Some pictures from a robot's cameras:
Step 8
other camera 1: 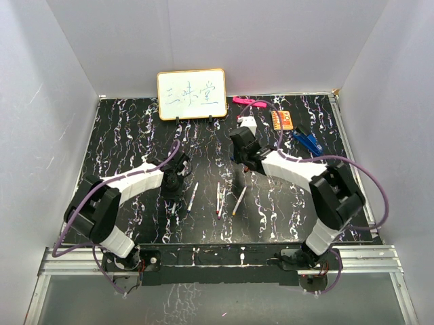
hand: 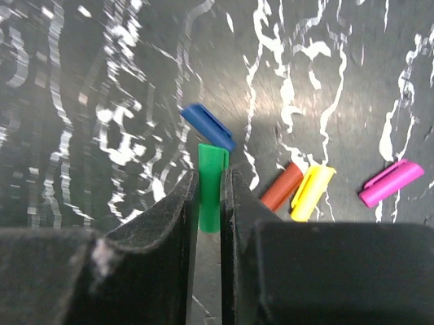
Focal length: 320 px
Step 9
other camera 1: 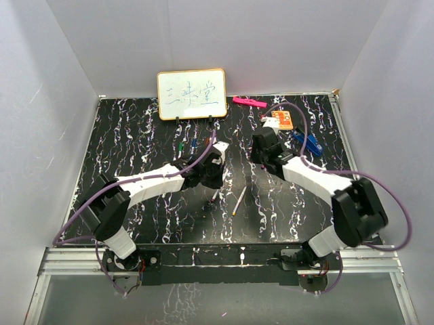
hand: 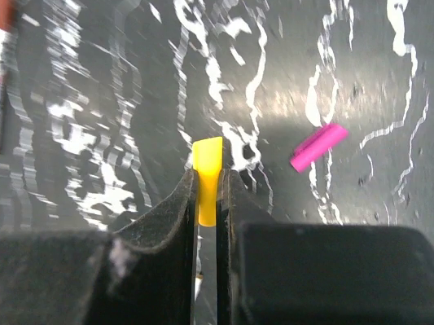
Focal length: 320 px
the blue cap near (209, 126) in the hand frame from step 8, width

0.015 m

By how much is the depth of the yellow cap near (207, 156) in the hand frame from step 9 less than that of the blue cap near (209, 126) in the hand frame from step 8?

0.069 m

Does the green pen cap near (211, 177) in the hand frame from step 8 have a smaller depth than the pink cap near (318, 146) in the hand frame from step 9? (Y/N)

Y

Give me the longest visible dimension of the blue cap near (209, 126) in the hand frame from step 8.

0.042 m

